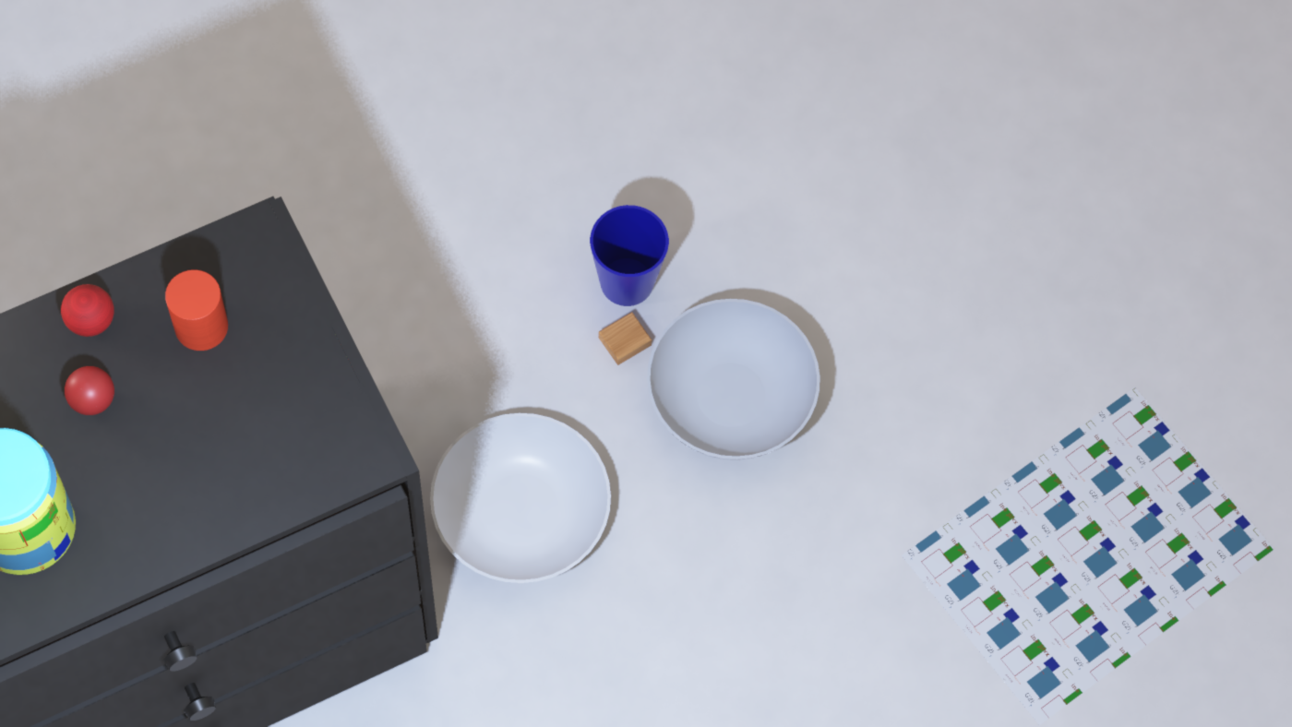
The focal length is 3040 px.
The depth of the bowl at (520, 497) is 10 feet.
The block at (625, 339) lies at roughly 10 feet from the camera.
The ball at (87, 310) is at a depth of 8 feet.
Taking the point at (38, 629) as the reference, the point at (1018, 169) is farther away by 2 feet.
From the lens, the point at (113, 256) is about 10 feet away.
The camera sees the point at (763, 163) at a depth of 10 feet.
The point at (403, 408) appears at a camera distance of 10 feet.
